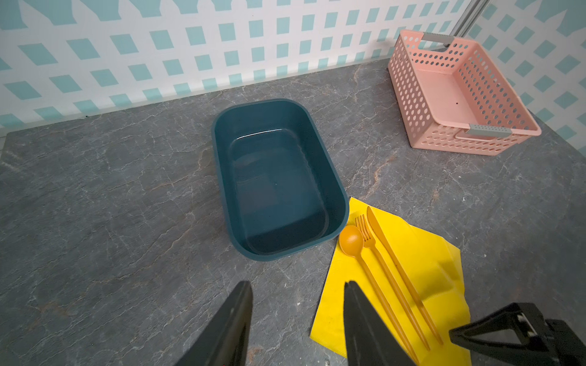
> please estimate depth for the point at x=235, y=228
Looks like 27.3 centimeters.
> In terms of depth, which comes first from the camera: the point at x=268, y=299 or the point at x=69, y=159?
That's the point at x=268, y=299.
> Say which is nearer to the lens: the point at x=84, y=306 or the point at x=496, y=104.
the point at x=84, y=306
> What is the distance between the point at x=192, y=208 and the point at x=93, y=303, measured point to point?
My estimate is 15.1 centimeters.
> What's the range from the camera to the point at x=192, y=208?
Maybe 32.4 centimeters.
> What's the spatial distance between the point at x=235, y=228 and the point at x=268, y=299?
Close to 10.1 centimeters.
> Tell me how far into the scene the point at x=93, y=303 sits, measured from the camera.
25.6 centimeters, roughly.
